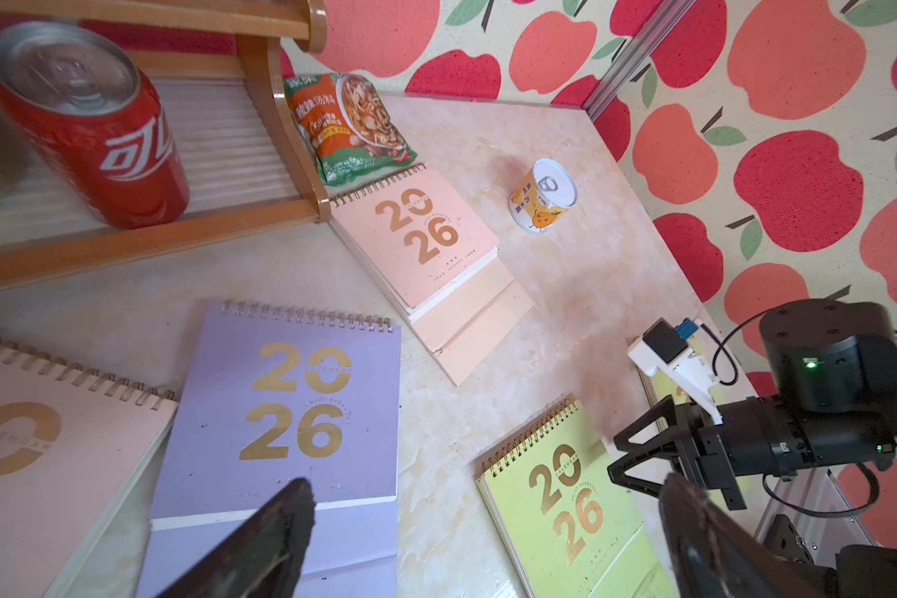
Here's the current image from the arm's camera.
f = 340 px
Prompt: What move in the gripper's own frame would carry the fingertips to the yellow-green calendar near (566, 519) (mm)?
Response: Right: 83 mm, then down: 239 mm, then forward: 141 mm

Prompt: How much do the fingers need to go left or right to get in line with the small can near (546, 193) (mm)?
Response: Right: 84 mm

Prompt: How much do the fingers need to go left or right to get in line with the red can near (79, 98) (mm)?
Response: Left: 209 mm

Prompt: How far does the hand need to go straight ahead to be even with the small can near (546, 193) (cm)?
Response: 38.6 cm

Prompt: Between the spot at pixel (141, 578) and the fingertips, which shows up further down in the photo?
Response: The spot at pixel (141, 578)

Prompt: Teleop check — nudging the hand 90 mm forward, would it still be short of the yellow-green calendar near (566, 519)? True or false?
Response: True

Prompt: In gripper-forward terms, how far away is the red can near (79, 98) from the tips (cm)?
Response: 14.0 cm

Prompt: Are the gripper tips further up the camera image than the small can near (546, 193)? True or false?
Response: False

